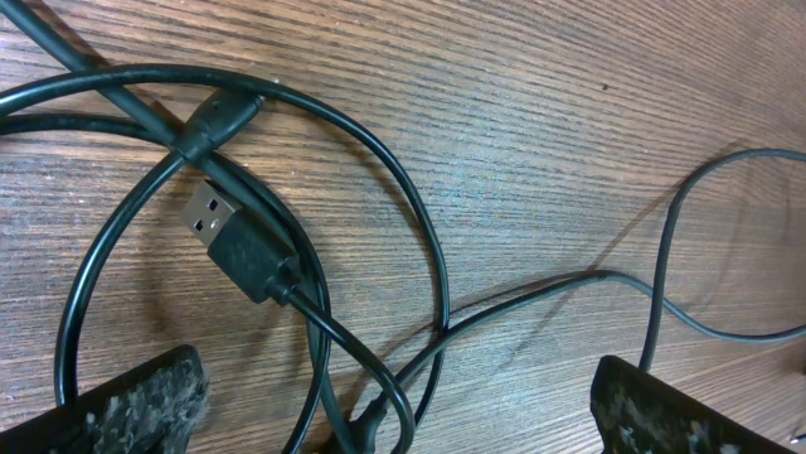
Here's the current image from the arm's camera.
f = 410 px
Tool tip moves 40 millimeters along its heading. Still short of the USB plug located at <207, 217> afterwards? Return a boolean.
false
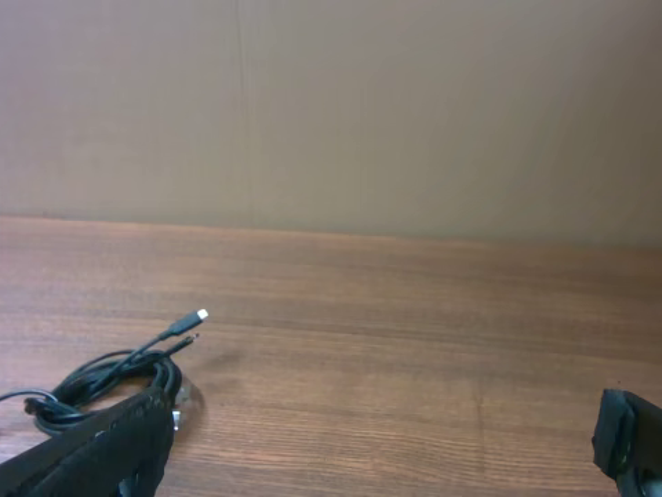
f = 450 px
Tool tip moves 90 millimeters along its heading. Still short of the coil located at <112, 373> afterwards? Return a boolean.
true
